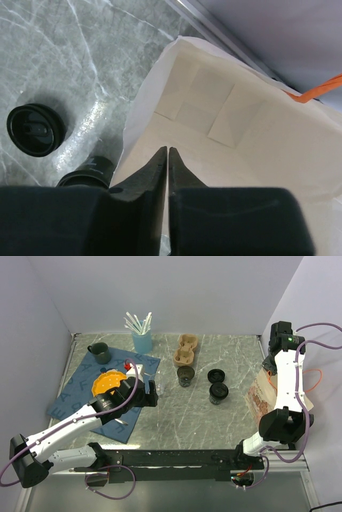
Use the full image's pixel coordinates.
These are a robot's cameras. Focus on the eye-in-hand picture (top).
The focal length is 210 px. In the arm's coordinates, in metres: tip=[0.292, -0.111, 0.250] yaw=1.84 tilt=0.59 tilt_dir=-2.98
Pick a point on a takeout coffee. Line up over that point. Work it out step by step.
Takeout coffee: pixel (92, 169)
Spot straight below the gripper: (164, 99)
Gap right in the picture ≈ -0.115 m
Gap up in the picture ≈ -0.096 m
Picture right, in the arm's axes = (cos(yaw), sin(yaw)) = (cos(1.84), sin(1.84)) = (-0.266, 0.964)
Picture up, in the arm's axes = (-sin(yaw), cos(yaw)) = (-0.964, -0.266)
Move = gap right · picture right + gap up · picture up = -0.115 · (-0.266, 0.964) + (-0.096) · (-0.964, -0.266) = (0.123, -0.085) m
Goal = tip + move = (0.292, -0.111) + (0.123, -0.085) = (0.415, -0.196) m
Length of the move = √(0.123² + (-0.085)²) = 0.150 m
Lined up already (within 0.02 m)? 0.150 ≥ 0.02, so no
